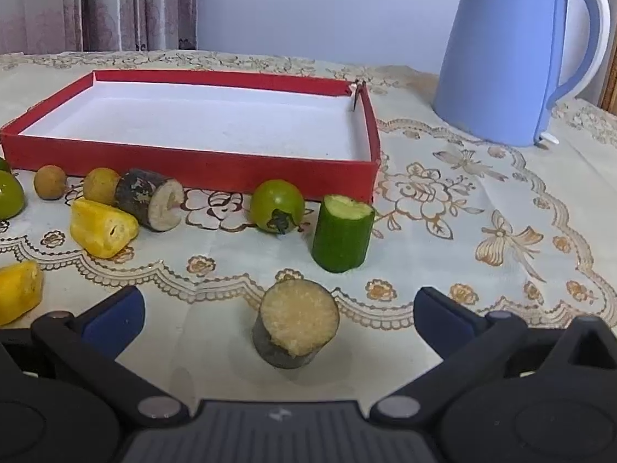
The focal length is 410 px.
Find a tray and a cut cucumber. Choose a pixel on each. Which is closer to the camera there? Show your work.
Tray: at (225, 131), depth ≈ 38.3 cm
Cut cucumber: at (341, 240), depth ≈ 23.0 cm
Depths: 23.0 < 38.3
Closer: cut cucumber
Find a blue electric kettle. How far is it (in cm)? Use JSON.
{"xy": [499, 86], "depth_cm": 40.2}
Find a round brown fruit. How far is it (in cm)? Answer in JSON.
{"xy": [49, 183], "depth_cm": 26.8}
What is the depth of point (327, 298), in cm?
17.8
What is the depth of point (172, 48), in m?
1.162
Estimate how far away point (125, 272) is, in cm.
22.4
